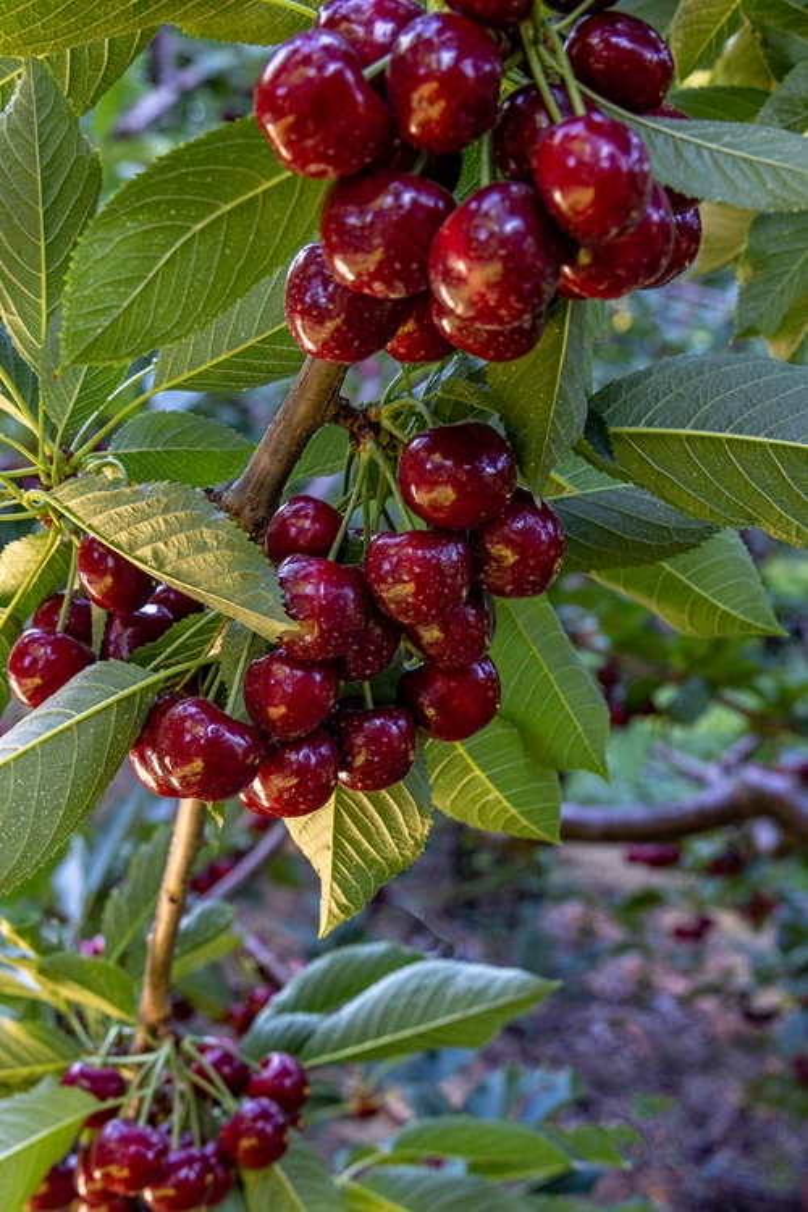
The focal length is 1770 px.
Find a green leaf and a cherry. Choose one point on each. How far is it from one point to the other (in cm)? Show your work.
Green leaf: at (183, 244), depth ≈ 33.3 cm
Cherry: at (320, 107), depth ≈ 30.7 cm
Offset across the image ≈ 3.3 cm
Depth offset = 33.3 - 30.7 = 2.6 cm
Straight-line distance = √(offset across the image² + depth offset²) = √(3.3² + 2.6²) = 4.2 cm
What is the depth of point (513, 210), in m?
0.309
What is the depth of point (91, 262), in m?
0.328
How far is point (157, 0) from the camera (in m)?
0.355
